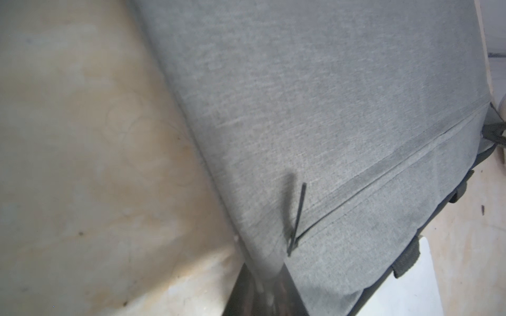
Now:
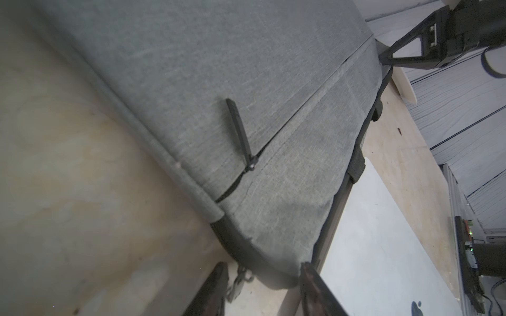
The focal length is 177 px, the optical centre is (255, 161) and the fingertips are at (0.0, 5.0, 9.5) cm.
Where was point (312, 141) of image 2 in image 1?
[364, 225]
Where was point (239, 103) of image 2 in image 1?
[305, 178]
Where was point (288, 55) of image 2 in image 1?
[378, 122]
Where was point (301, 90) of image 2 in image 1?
[376, 165]
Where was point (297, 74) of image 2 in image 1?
[379, 146]
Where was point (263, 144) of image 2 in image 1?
[309, 225]
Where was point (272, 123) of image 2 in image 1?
[328, 202]
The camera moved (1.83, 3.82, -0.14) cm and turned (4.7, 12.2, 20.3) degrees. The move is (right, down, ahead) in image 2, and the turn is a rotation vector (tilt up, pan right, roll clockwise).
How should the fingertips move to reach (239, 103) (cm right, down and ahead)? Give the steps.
In image 1: (305, 178)
Lens distortion: small
Corrected for the turn = (305, 178) rotated by (-4.7, -12.2, -20.3) degrees = (272, 180)
Shift in y = 180 - 103 = 77 px
Pixels from centre = 180 - 161 = 19 px
Depth = (focal length × move down - pixels from centre × move ahead) / shift = (177 × 3.82 - 19 × (-0.14)) / 77 = (676.14 - (-2.66)) / 77 = 678.8 / 77 = 8.8 cm
Right of the camera = (x - centre x) × depth / focal length = (239 - 255) × 8.8 / 177 = -0.8 cm
Down from the camera = (y - centre y) × depth / focal length = (103 - 161) × 8.8 / 177 = -2.9 cm
From the fingertips = (right, down, depth) - fingertips = (-0.8, -2.9, 8.8) - (0.0, 5.0, 9.5) = (-0.8, -7.9, -0.7) cm
Would closing now pinch that exact spot? no
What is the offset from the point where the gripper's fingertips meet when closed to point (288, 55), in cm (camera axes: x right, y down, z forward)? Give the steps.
In image 1: (378, 122)
Lens distortion: small, but non-square pixels can throw off triangulation
Depth ≈ 12.8 cm
Right of the camera ≈ 2.3 cm
Down from the camera ≈ -7.2 cm
From the fingertips = (right, down, depth) - fingertips = (2.3, -7.2, 12.8) - (0.0, 5.0, 9.5) = (2.3, -12.2, 3.3) cm
Would closing now pinch that exact spot? no
